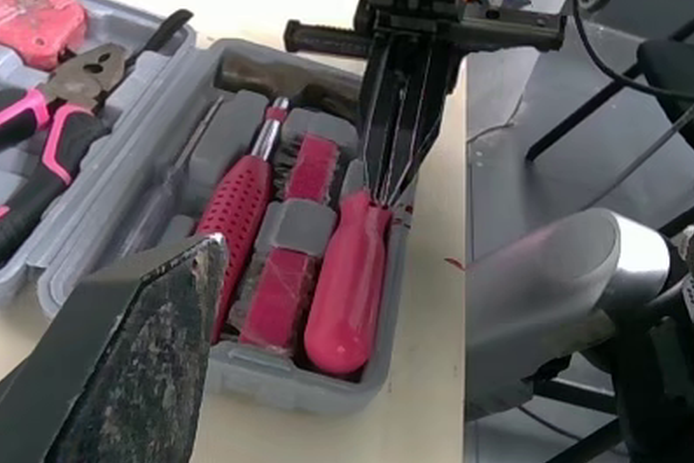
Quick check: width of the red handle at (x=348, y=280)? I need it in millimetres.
about 23mm
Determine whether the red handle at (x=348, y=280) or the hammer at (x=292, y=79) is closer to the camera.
the red handle
